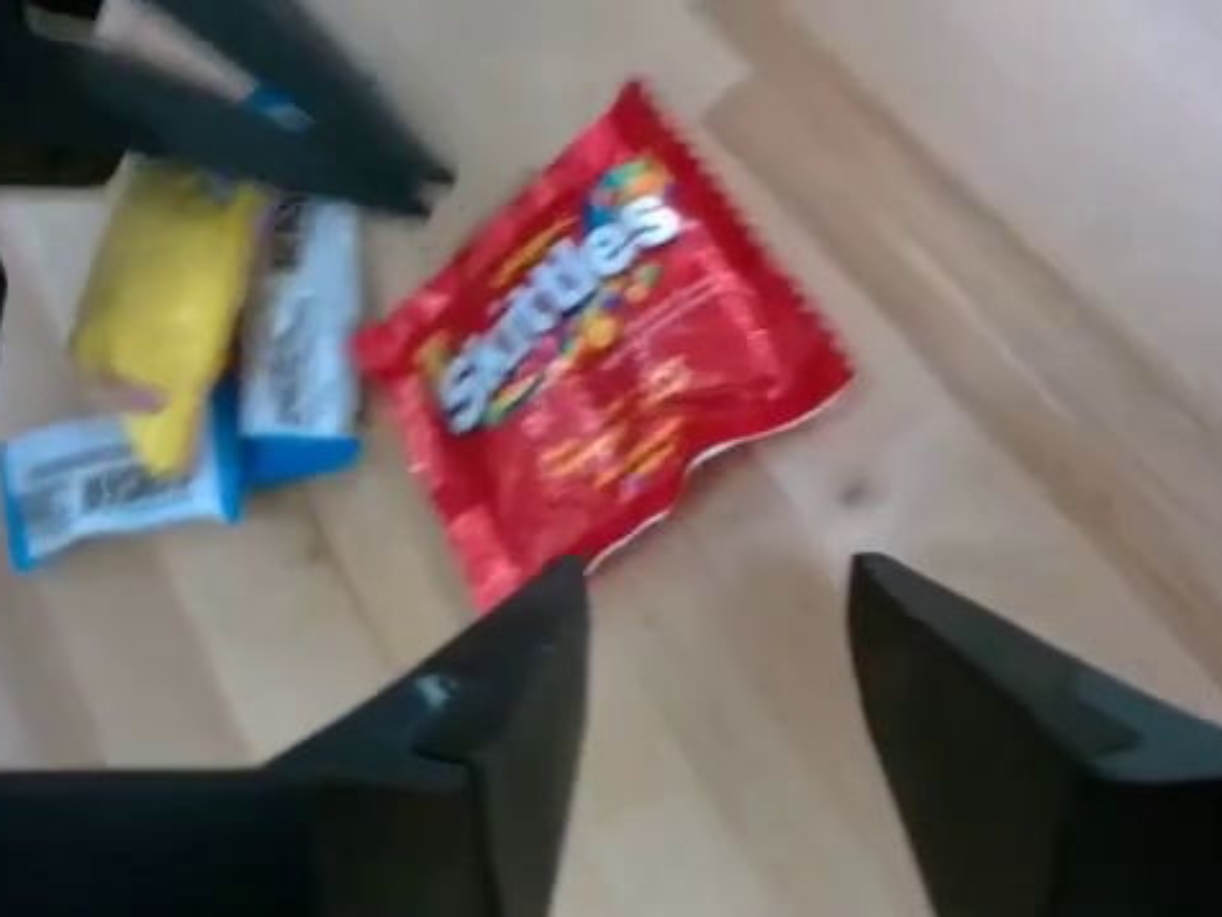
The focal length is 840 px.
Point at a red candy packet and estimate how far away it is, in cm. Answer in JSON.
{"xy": [602, 350], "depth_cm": 15.3}
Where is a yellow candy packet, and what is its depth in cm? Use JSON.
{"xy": [163, 309], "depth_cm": 16.7}
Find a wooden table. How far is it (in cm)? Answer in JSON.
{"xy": [1177, 309], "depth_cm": 12.4}
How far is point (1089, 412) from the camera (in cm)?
12.8
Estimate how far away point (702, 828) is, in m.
0.15
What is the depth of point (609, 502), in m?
0.15
